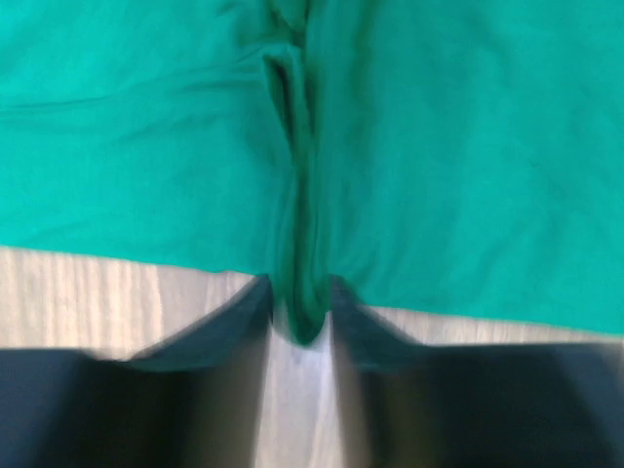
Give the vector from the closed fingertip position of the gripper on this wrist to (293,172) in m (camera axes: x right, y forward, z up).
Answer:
(-0.004, 0.030, 0.048)

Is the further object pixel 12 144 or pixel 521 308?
pixel 12 144

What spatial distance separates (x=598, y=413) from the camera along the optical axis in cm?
3.1

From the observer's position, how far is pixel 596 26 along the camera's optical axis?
15.5 centimetres

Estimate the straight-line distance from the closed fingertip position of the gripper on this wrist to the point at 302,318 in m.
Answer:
0.050

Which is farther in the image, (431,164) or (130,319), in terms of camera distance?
(130,319)

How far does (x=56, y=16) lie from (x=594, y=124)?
0.257 meters

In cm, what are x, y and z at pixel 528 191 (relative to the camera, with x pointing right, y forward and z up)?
(9.7, 17.1, 2.2)

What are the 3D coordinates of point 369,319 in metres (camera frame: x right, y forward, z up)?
(0.014, 0.096, -0.020)

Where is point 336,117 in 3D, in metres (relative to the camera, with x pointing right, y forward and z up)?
(0.010, 0.174, 0.056)

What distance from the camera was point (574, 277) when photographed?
0.566ft

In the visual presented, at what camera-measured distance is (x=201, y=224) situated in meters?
0.197

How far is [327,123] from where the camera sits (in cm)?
17.4

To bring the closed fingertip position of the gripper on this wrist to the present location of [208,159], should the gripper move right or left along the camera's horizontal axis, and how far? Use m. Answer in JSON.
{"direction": "left", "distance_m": 0.047}

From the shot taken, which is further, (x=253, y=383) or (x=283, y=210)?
(x=283, y=210)

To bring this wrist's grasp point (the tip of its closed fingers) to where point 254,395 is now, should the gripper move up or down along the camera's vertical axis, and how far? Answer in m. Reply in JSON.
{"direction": "down", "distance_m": 0.028}

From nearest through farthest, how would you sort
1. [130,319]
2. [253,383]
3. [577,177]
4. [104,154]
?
[253,383] < [577,177] < [104,154] < [130,319]

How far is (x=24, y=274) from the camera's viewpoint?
0.736 ft

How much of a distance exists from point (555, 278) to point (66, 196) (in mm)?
249

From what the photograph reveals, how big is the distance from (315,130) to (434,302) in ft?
0.329

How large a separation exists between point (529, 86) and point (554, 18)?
2.7cm

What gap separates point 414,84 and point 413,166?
0.118 ft

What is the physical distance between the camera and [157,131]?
19.0 centimetres

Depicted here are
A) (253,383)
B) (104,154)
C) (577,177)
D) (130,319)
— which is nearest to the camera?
(253,383)

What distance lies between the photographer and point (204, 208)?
0.638ft

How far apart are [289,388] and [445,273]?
10.6 cm

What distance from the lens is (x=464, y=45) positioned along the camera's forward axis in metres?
0.163
